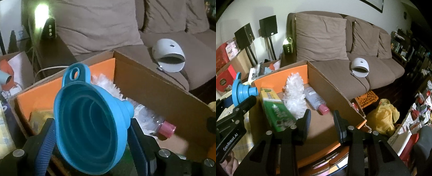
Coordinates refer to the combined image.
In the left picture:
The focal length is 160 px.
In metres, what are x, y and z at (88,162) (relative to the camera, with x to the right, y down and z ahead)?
(-0.013, 0.055, 0.108)

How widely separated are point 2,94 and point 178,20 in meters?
1.318

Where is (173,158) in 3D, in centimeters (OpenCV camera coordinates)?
(3.4, 3.6, 7.2)

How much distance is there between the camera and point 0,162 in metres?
0.064

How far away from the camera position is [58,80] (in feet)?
0.884

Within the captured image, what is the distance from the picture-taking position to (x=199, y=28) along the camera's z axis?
1336mm

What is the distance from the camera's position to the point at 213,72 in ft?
3.125

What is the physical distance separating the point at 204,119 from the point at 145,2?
0.993 metres

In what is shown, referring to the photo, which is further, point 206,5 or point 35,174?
point 206,5

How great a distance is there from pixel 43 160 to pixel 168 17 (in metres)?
1.264

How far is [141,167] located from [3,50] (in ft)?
3.247

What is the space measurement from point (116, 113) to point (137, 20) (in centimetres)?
107.2

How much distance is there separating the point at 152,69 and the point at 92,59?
1.612 ft

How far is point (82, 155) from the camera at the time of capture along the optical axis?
112 millimetres

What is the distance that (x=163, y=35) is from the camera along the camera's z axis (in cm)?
109.5

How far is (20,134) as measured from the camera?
259 mm

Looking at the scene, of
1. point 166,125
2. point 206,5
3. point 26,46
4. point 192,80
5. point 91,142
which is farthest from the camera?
point 206,5

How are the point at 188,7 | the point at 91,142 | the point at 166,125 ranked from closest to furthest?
the point at 91,142
the point at 166,125
the point at 188,7

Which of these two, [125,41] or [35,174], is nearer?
[35,174]

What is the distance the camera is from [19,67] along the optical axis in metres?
0.613

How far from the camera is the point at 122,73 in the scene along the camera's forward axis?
1.206ft

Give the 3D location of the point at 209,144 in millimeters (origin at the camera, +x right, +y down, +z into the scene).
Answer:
(207, 114, 264)

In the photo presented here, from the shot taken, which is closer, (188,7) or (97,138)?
(97,138)
